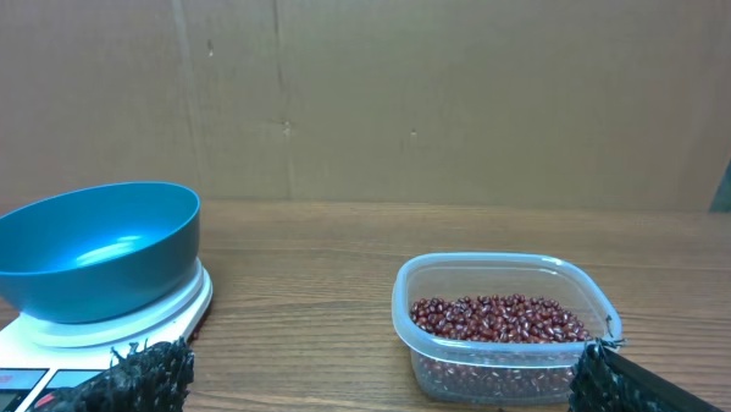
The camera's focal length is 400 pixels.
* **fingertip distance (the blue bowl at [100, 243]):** 0.426 metres
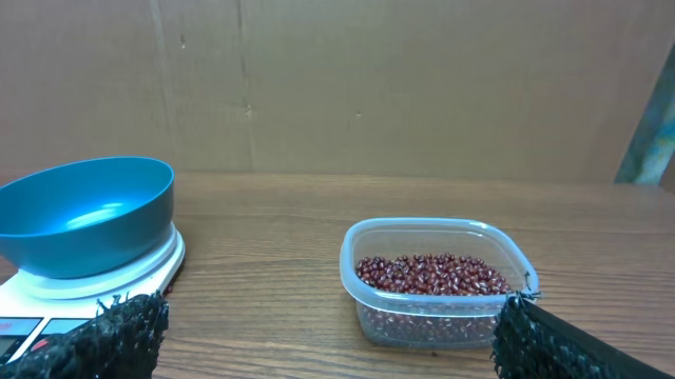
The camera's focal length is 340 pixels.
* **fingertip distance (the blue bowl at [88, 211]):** 0.426 metres
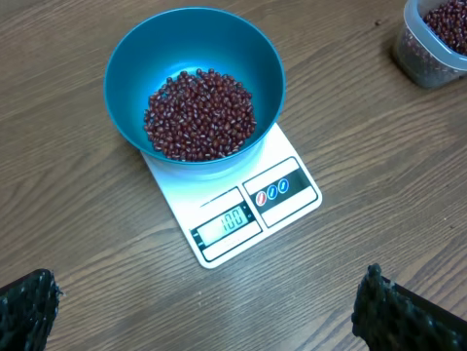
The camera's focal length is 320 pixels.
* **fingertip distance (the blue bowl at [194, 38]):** 0.308 metres
